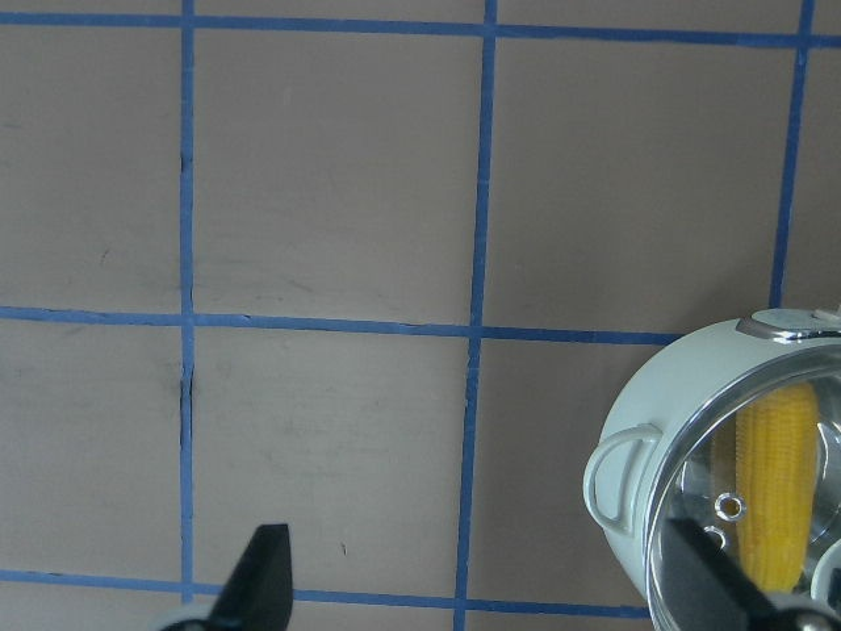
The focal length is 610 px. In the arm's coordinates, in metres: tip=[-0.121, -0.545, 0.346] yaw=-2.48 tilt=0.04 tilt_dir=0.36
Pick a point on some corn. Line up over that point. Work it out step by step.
Corn: at (778, 426)
Where the gripper would land: (456, 348)
Error right in the picture ≈ 0.213 m
Error up in the picture ≈ -0.040 m
Picture right, in the arm's axes = (cos(yaw), sin(yaw)) = (cos(-2.48), sin(-2.48)) = (-0.789, -0.614)
Picture up, in the arm's axes = (-sin(yaw), cos(yaw)) = (0.614, -0.789)
Move = error right × picture right + error up × picture up = 0.213 × (-0.789, -0.614) + (-0.040) × (0.614, -0.789) = (-0.193, -0.099) m
New position = tip + move = (-0.121, -0.545) + (-0.193, -0.099) = (-0.314, -0.644) m
Distance to move = √((-0.193)² + (-0.099)²) = 0.217 m
Lined up to begin with (within 0.02 m)? 0.217 ≥ 0.02, so no
